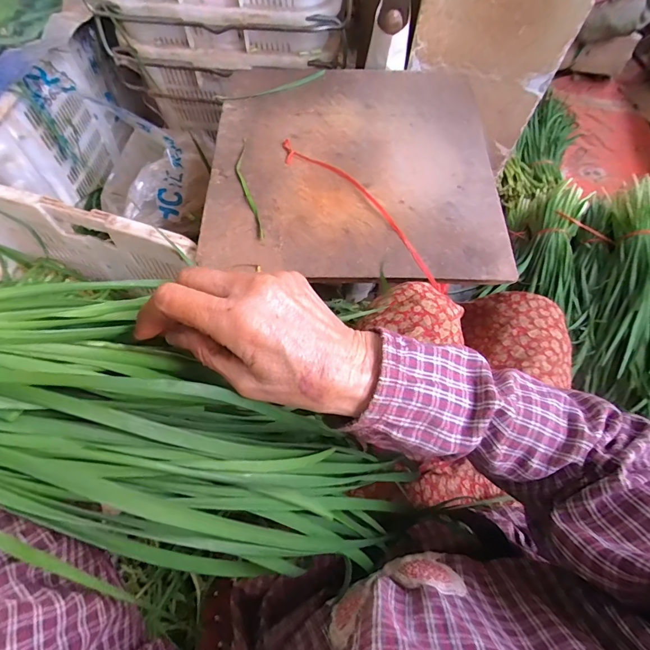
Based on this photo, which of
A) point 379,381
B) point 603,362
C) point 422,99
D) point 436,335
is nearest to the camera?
point 379,381

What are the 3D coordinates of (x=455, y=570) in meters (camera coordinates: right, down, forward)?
(0.097, 0.183, 0.278)

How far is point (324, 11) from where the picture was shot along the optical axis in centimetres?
68.0

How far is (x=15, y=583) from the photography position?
20.9cm

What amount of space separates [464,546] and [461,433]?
182 millimetres

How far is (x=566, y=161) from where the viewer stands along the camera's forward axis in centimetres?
114.0

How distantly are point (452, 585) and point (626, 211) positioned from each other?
0.898 m

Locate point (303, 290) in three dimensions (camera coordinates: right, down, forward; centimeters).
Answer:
(-1.3, -2.1, 22.2)

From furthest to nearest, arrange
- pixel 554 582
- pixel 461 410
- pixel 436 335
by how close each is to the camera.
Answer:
1. pixel 436 335
2. pixel 554 582
3. pixel 461 410

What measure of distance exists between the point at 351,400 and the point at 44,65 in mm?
920

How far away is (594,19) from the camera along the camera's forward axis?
1064mm

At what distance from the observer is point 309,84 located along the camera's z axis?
0.643 metres

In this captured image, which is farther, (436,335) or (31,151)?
(31,151)

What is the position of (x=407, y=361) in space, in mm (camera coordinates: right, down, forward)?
(50, 22, 225)

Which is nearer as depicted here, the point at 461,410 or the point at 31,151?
the point at 461,410

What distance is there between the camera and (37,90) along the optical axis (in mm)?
733

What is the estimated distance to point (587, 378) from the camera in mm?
706

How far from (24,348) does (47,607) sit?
155 mm

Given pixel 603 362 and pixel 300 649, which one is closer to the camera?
pixel 300 649

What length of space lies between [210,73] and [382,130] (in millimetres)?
455

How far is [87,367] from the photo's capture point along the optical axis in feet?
0.690

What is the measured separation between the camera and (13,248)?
2.159 ft

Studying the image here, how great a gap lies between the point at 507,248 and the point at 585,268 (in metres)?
0.419
